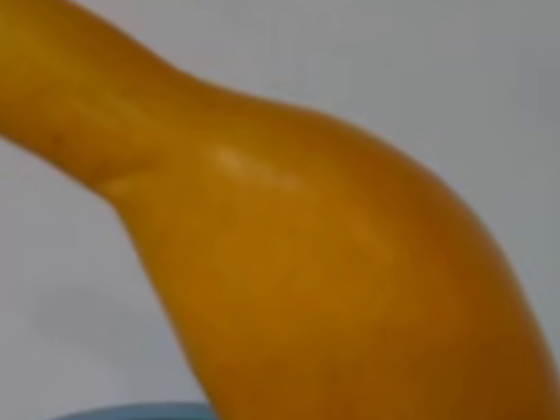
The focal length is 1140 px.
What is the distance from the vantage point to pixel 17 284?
0.977ft

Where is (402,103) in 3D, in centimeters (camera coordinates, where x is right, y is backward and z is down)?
(3.0, -28.3, -2.6)

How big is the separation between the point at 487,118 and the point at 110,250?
100mm

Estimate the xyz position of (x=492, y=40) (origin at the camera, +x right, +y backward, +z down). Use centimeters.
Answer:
(5.2, -28.2, -4.1)

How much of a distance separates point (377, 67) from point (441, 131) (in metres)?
0.027

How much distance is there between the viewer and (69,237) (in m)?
0.299

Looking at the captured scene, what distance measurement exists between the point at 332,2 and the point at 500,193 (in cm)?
7.6

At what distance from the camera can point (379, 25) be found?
0.972 ft

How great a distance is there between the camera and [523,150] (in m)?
0.266

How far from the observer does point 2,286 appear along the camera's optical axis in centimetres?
30.0

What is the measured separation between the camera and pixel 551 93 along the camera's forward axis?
27.0 centimetres

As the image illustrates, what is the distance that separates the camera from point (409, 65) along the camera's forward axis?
28.8 cm

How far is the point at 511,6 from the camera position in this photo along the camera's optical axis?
285mm

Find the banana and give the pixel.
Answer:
(356, 358)
